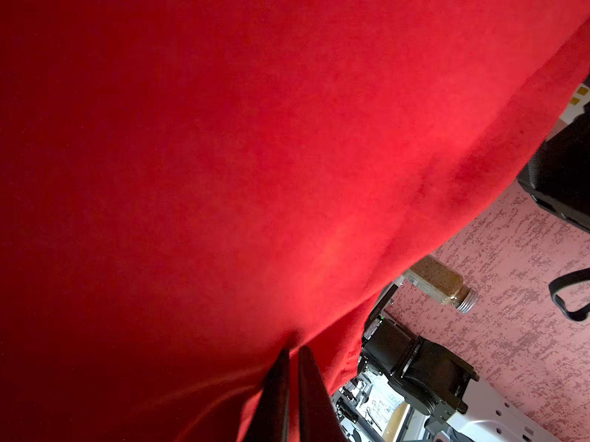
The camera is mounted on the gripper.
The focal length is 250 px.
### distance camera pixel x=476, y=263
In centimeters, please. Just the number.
57.8

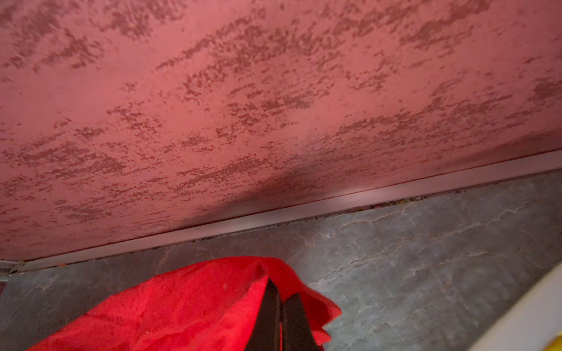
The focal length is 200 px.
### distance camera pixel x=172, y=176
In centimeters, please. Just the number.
21.4

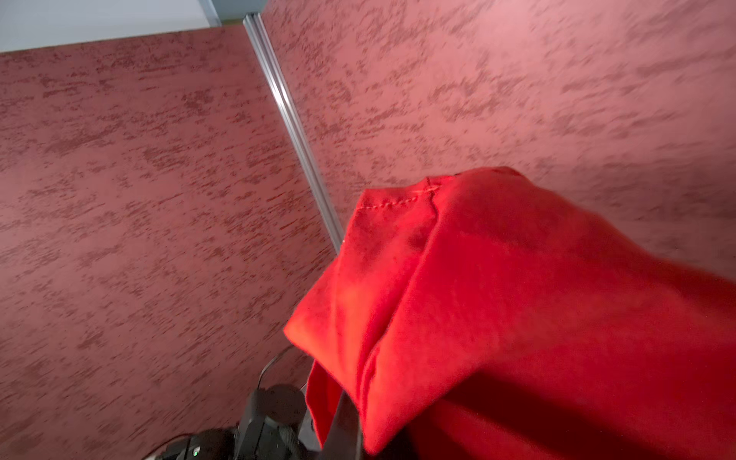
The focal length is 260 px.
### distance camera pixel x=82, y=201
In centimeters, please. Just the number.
52.2

